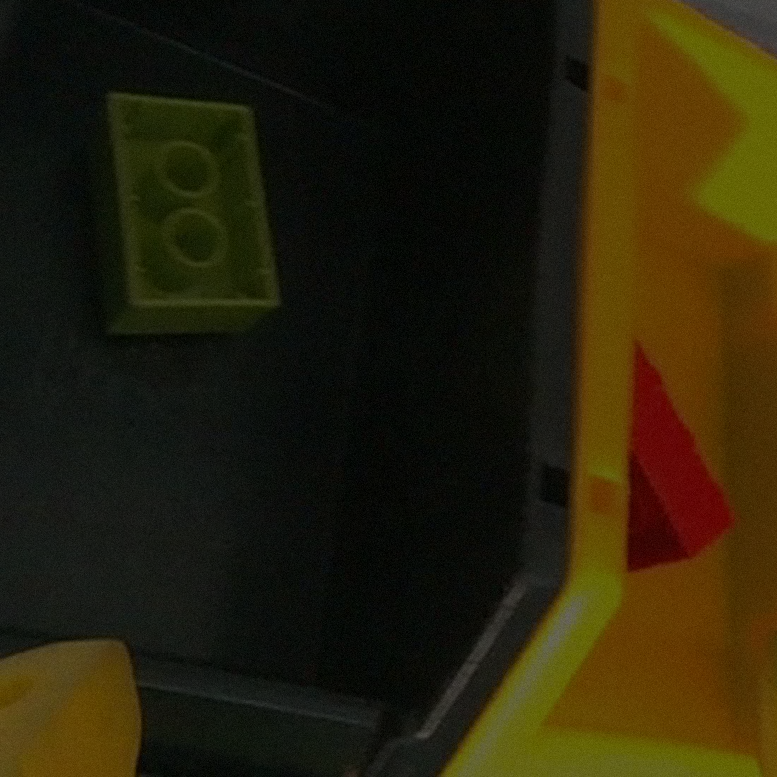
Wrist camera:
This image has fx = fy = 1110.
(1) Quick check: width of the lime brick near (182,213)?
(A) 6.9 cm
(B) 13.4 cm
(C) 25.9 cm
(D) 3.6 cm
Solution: (D) 3.6 cm
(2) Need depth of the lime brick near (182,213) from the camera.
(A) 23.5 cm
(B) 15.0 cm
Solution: (A) 23.5 cm
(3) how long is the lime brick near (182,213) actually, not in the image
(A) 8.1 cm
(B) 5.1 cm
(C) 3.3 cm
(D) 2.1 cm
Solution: (B) 5.1 cm
